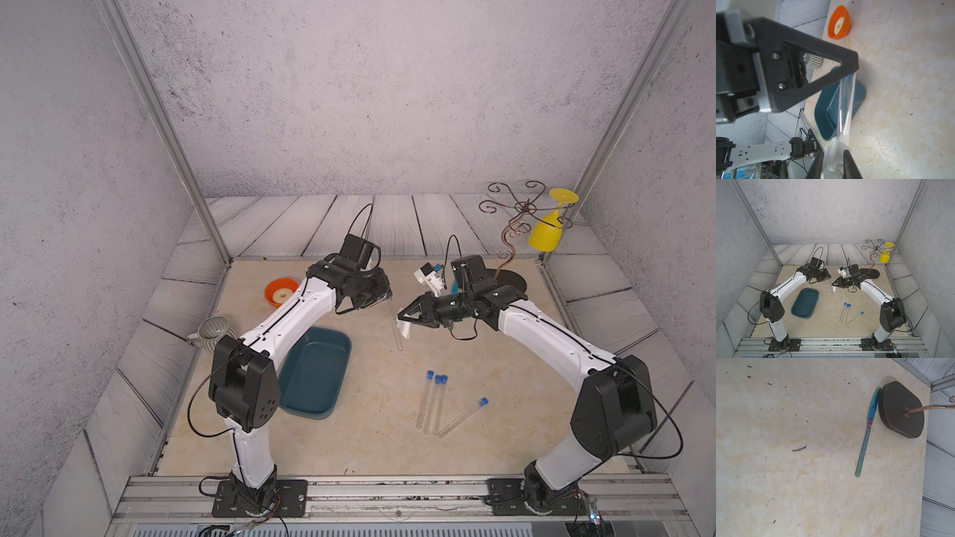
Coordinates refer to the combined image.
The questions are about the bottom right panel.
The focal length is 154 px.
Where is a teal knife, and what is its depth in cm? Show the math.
Position in the image: (867, 433)
Edge pixels: (856, 476), (878, 388)
Span in pixels = √((878 − 856)² + (476 − 388)²) = 91 px
Actual span ≈ 21.8 cm
Depth = focal length × actual span / span in pixels = 154 × 21.8 / 91 = 36.9 cm
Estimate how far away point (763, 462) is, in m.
0.244
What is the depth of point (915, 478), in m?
0.548
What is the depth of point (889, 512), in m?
0.466
